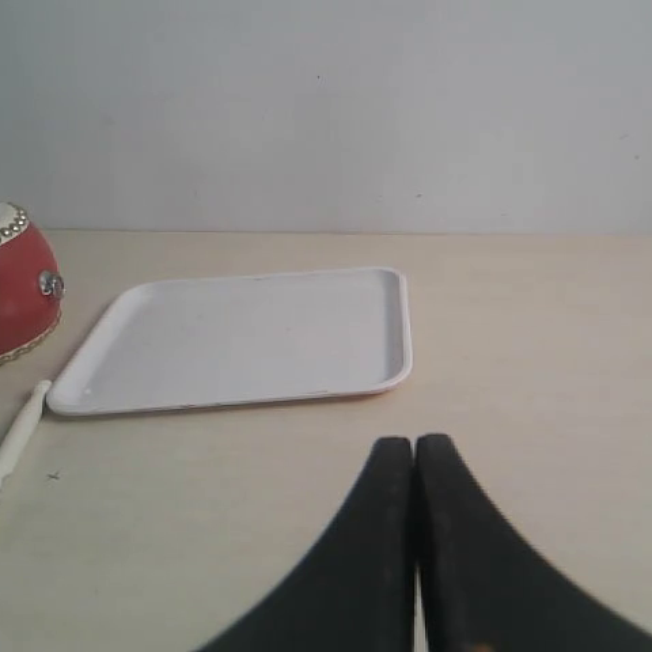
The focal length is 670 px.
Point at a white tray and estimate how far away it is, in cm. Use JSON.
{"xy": [200, 342], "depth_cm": 54.8}
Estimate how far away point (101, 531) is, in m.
0.383
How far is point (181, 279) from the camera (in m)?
0.666
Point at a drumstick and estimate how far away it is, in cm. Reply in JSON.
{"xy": [18, 431], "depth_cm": 46.0}
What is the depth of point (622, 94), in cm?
61.4
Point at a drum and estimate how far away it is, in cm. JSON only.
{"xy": [15, 281], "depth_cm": 52.5}
